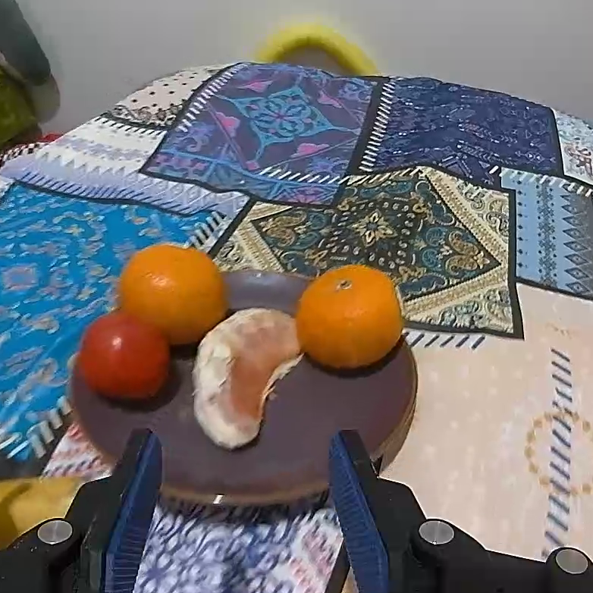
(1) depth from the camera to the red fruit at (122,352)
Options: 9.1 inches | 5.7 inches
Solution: 9.1 inches
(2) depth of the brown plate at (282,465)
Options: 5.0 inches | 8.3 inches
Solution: 8.3 inches
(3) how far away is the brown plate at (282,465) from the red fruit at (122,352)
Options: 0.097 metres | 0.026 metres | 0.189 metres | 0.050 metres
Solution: 0.097 metres
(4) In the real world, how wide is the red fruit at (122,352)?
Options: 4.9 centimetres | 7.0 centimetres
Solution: 4.9 centimetres
